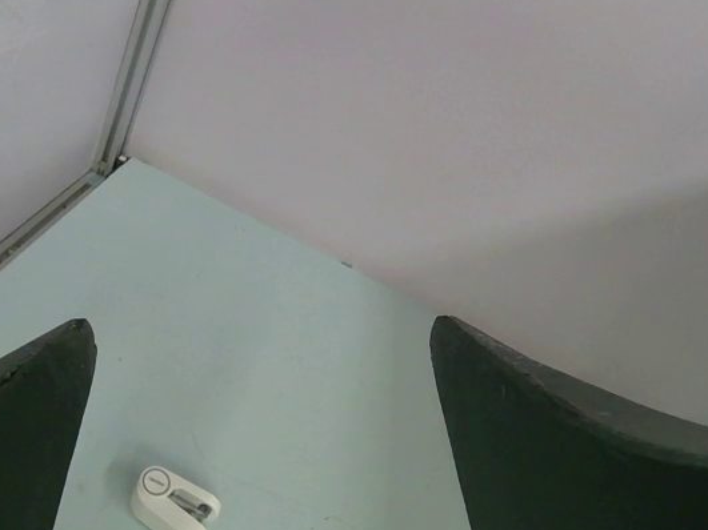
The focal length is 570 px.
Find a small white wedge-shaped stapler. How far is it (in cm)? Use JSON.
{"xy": [174, 506], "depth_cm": 41.4}
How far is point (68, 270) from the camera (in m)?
0.579
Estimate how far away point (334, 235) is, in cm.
80.1
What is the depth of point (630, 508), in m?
0.068
